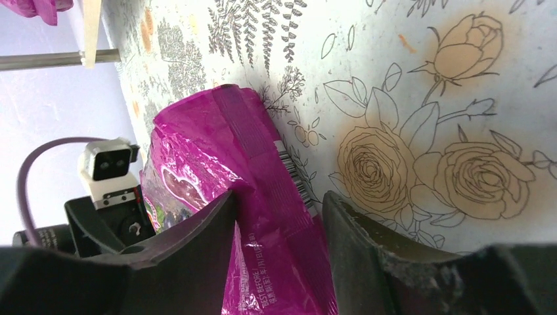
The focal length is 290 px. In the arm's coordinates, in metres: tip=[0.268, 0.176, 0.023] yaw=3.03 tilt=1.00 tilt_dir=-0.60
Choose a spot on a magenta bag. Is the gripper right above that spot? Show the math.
Magenta bag: at (217, 152)
Going straight down, the gripper lands at: (279, 195)
Gap right in the image ≈ -0.021 m
Gap up in the image ≈ 0.024 m
Image right, in the arm's axes = (cos(yaw), sin(yaw)) = (cos(3.03), sin(3.03)) = (-0.994, 0.111)
Image up, in the arm's axes = (-sin(yaw), cos(yaw)) = (-0.111, -0.994)
Move = gap right · image right + gap up · image up = -0.021 · (-0.994, 0.111) + 0.024 · (-0.111, -0.994) = (0.018, -0.026) m
Goal = tip + move = (0.268, 0.176) + (0.018, -0.026) = (0.286, 0.150) m
Distance to move = √(0.018² + (-0.026)²) = 0.032 m
Lined up (within 0.02 m)? 0.032 ≥ 0.02, so no
